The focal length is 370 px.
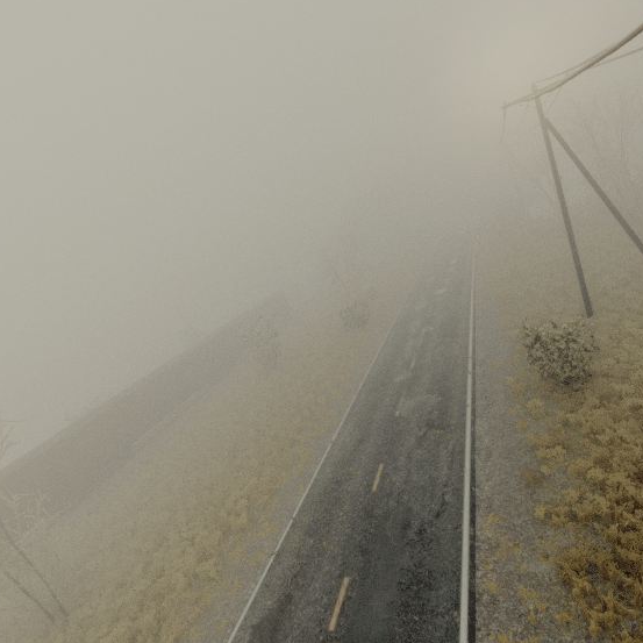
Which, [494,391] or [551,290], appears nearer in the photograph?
[494,391]

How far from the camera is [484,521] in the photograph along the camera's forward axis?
1192 cm

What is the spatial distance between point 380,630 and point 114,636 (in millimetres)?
10577

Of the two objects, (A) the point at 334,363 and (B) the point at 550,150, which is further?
(A) the point at 334,363

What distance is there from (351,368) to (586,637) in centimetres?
2165

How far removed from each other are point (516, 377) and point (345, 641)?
508 inches

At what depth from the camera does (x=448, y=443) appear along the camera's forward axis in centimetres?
1576

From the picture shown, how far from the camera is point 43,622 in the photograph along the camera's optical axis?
16.6 metres

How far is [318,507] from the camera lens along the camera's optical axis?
15775mm

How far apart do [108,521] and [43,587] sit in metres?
4.13

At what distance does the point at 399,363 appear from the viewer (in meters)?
25.4

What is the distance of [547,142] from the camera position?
1780cm

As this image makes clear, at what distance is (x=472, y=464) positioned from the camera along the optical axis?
46.7 feet

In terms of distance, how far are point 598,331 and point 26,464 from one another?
34.7 metres

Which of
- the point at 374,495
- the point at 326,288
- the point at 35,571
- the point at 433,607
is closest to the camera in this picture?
the point at 433,607

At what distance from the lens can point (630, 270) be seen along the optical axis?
22369 mm

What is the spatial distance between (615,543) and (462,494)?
4295 millimetres

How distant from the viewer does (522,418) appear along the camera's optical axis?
15.5 m

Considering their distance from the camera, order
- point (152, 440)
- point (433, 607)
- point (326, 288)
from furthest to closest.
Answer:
point (326, 288) → point (152, 440) → point (433, 607)

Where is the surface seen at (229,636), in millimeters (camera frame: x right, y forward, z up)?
(-2936, 12229, -10050)

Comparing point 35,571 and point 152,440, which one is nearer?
point 35,571
